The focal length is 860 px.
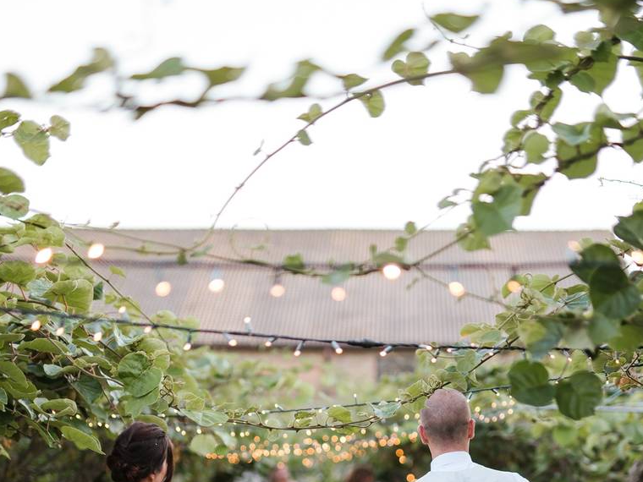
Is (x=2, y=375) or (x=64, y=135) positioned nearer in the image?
(x=64, y=135)

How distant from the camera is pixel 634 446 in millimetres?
7435

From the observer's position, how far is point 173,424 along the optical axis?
469cm

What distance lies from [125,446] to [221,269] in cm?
1833

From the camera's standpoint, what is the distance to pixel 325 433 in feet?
11.8

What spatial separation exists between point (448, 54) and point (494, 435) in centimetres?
812

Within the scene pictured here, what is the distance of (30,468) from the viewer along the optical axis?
6.40 m

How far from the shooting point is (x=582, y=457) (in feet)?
27.7

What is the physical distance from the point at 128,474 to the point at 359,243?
62.1ft

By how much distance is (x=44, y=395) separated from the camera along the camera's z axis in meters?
3.12

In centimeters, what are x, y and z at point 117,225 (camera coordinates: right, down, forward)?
(-54, -4, 227)

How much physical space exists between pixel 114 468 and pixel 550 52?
2.33 meters

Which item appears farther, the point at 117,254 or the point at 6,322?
the point at 117,254

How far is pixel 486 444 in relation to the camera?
926cm

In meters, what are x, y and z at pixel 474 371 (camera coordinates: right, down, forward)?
(0.51, 0.43, 2.87)

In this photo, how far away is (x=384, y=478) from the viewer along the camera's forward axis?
11.0 metres

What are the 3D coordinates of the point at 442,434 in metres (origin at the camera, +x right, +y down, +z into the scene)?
(0.35, 0.56, 2.52)

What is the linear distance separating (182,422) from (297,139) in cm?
300

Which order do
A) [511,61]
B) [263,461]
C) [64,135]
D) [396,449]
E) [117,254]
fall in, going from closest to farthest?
[511,61], [64,135], [263,461], [396,449], [117,254]

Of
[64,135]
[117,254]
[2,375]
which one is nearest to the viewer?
[64,135]

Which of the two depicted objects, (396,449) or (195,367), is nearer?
(195,367)

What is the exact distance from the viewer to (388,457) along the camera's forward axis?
410 inches

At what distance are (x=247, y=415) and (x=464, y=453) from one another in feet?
2.96
